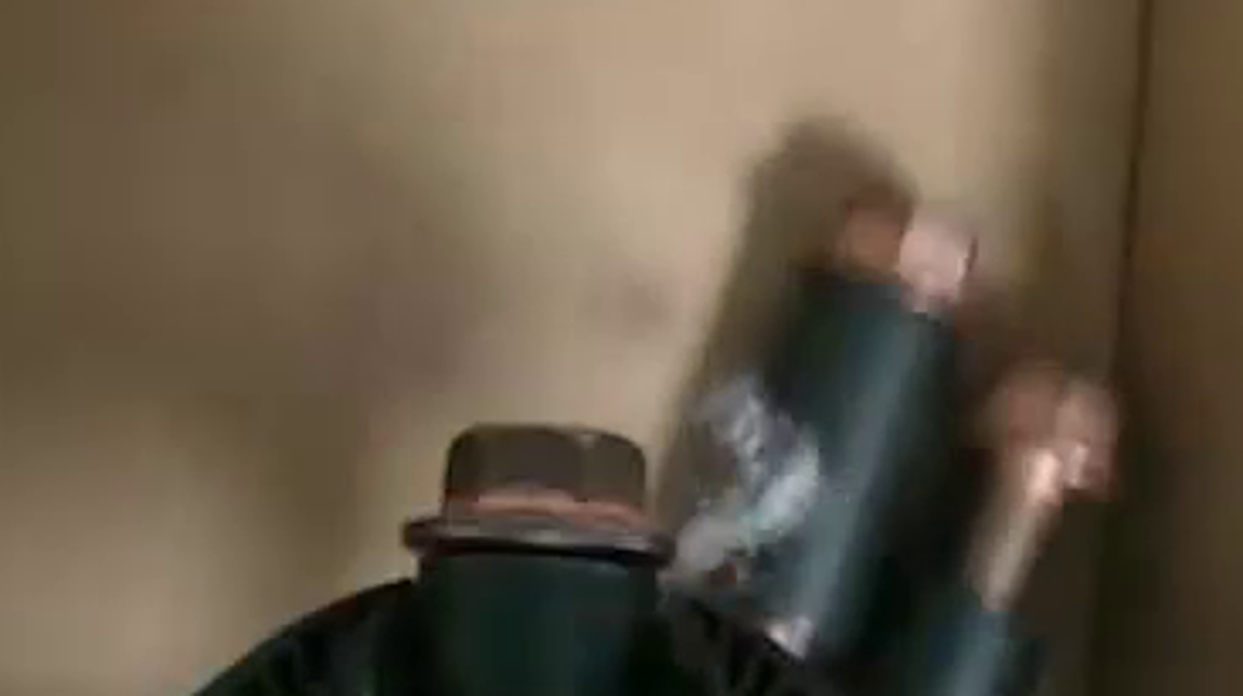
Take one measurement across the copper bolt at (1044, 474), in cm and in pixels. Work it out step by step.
Actual size ≈ 2.0 cm
Opposite edges: (1032, 569), (1058, 371)
Size in pixels = √((1058 − 1032)² + (569 − 371)²) = 200 px
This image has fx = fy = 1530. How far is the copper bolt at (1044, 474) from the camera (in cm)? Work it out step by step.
Distance from the camera = focal length × actual size ÷ size in pixels = 1530 × 2.0 ÷ 200 = 15.3 cm
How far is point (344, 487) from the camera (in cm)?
16.0
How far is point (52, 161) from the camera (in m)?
0.160
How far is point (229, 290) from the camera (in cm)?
16.1
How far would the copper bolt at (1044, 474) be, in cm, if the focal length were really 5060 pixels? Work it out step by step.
Distance from the camera = focal length × actual size ÷ size in pixels = 5060 × 2.0 ÷ 200 = 50.6 cm
